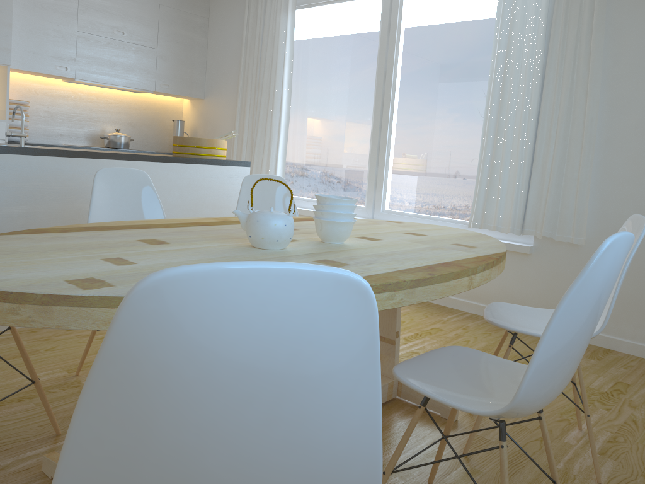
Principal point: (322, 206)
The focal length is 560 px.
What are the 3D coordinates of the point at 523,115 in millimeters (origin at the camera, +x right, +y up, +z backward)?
(1295, 592, -3599)

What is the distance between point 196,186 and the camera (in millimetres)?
3668

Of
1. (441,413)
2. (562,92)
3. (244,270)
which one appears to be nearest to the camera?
(244,270)

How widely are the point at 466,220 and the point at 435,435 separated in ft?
7.30

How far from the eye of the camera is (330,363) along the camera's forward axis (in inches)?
24.5

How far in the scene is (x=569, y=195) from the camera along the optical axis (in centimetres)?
345

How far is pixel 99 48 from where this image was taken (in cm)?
511

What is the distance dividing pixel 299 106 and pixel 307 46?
55 centimetres

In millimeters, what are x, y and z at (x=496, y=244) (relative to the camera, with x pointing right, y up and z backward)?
(689, -148, -2213)

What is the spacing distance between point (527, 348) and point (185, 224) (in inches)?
87.5

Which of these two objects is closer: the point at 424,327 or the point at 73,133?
the point at 424,327

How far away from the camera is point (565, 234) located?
3.46m

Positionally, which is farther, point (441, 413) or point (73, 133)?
point (73, 133)

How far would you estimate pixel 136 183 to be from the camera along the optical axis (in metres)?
2.57

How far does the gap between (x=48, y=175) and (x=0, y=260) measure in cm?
187

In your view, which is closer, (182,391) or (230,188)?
(182,391)

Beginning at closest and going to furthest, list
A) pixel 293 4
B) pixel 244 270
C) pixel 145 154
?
1. pixel 244 270
2. pixel 145 154
3. pixel 293 4

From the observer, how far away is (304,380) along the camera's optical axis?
2.02 ft

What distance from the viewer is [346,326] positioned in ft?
2.02

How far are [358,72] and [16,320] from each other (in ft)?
13.3

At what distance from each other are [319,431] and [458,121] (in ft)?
12.2

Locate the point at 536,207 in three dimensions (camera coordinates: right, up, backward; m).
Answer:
(1.38, 0.00, -3.59)

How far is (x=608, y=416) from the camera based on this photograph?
7.91ft
